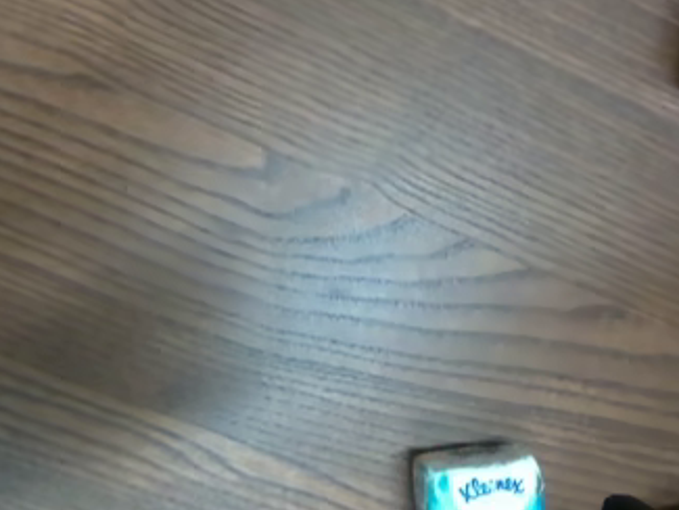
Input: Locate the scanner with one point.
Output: can't see any scanner
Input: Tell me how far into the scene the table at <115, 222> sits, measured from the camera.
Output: 278mm
